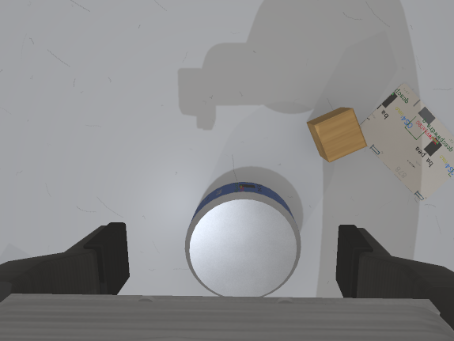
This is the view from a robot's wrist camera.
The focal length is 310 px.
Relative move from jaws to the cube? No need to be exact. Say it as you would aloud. Right seven centimetres / up four centimetres / forward ten centimetres
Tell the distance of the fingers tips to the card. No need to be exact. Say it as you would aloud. Nineteen centimetres
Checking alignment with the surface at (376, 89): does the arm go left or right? Right
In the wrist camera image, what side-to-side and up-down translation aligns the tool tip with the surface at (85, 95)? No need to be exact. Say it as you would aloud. Left twelve centimetres / up six centimetres
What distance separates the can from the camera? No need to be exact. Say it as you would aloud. Twenty-two centimetres
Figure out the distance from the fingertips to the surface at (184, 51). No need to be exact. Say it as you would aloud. Sixteen centimetres
